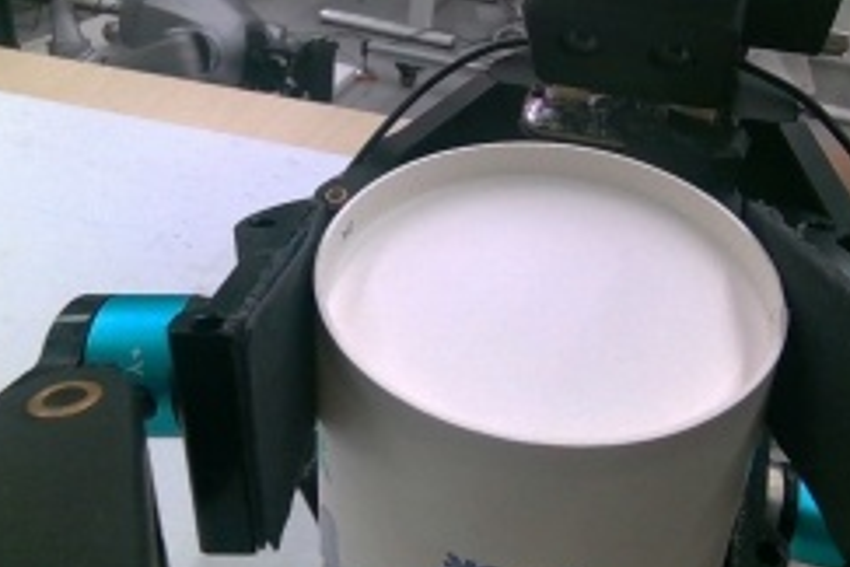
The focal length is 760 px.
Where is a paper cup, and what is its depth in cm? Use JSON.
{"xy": [550, 302], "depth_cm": 8.8}
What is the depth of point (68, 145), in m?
0.437
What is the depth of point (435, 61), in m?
2.389
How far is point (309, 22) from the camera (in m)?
2.689
